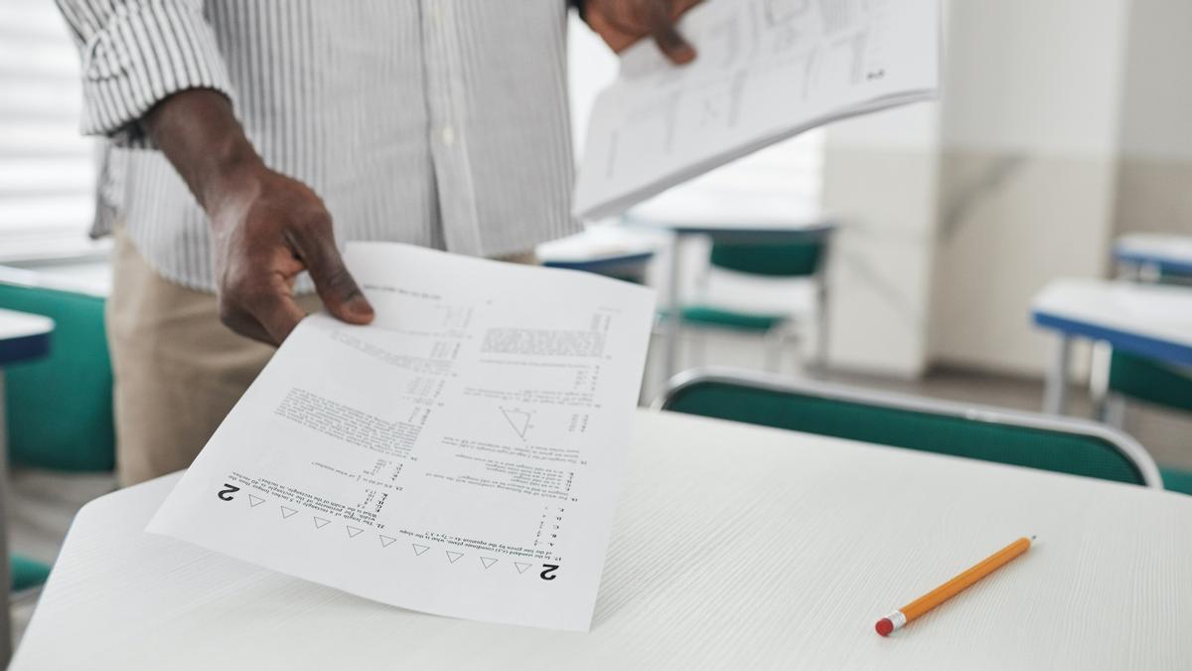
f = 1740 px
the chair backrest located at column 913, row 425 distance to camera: 141.2 cm
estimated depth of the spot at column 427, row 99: 125.3 cm
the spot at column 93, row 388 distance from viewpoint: 174.8 cm
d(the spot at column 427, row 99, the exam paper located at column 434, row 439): 39.2 cm
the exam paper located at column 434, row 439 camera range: 93.3 cm
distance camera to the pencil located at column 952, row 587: 92.5 cm
